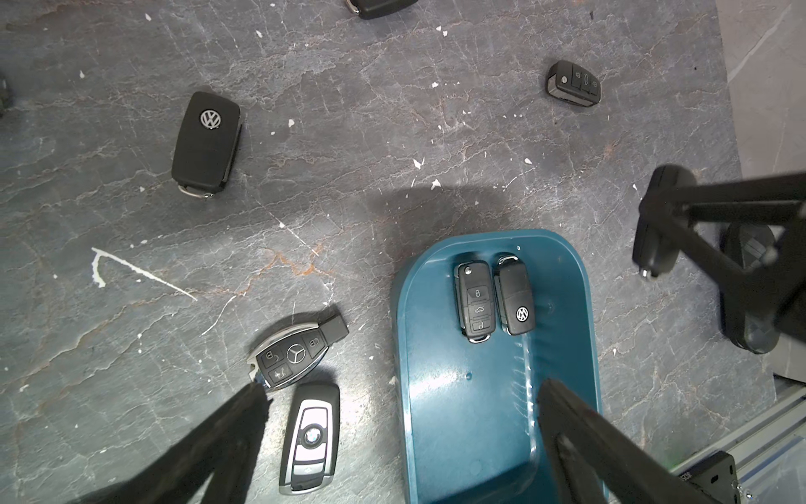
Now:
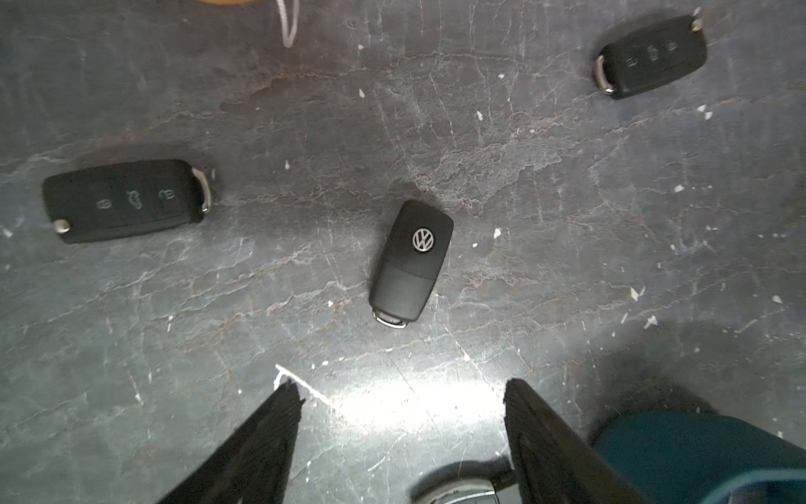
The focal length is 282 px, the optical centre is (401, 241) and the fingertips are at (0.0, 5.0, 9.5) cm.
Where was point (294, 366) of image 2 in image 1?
[112, 248]
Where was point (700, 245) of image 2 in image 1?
[461, 125]
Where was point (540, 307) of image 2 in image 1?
[340, 179]
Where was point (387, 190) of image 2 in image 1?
[184, 92]
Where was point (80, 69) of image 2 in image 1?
out of view
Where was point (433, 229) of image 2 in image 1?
[218, 110]
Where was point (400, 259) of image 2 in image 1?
[192, 136]
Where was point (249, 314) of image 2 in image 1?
[57, 204]
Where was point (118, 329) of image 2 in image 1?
out of view
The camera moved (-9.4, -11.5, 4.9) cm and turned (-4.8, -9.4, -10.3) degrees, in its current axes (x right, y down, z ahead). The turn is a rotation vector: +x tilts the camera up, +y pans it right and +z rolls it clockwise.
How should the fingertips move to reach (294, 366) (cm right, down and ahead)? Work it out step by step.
Match in image 1: (112, 248)
Lens distortion: small
With the camera's turn undone = (112, 248) rotated by (4.8, 9.4, 10.3) degrees = (197, 184)
Parallax in y = 184 − 366 = -182 px
Pixels from centre = 184 − 241 = -57 px
Depth = (focal length × move down − pixels from centre × move ahead) ÷ parallax = (282 × (-11.5) − (-57) × 4.9) ÷ (-182) = (-3243 − (-279.3)) ÷ (-182) = -2963.7 ÷ (-182) = 16.3 cm
Right of the camera ≈ -6.2 cm
Down from the camera ≈ 6.8 cm
Offset = (right, down, depth) − fingertips = (-6.2, 6.8, 16.3) − (0.0, 5.0, 9.5) = (-6.2, 1.8, 6.8) cm
Between the fingers? no
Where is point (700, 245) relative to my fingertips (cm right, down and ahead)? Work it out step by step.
Match in image 1: (461, 125)
Lens distortion: small
With the camera's turn undone = (461, 125) rotated by (4.8, 9.4, 10.3) degrees = (539, 107)
Parallax in x = 539 − 700 = -161 px
Pixels from centre = 539 − 401 = 138 px
Depth = (focal length × move right − pixels from centre × move ahead) ÷ parallax = (282 × (-9.4) − 138 × 4.9) ÷ (-161) = (-2650.8 − 676.2) ÷ (-161) = -3327 ÷ (-161) = 20.7 cm
Right of the camera = (x − centre x) × depth ÷ focal length = (700 − 401) × 20.7 ÷ 282 = 21.9 cm
Down from the camera = (y − centre y) × depth ÷ focal length = (245 − 241) × 20.7 ÷ 282 = 0.3 cm
Offset = (right, down, depth) − fingertips = (21.9, 0.3, 20.7) − (0.0, 5.0, 9.5) = (21.9, -4.7, 11.2) cm
Between the fingers? no
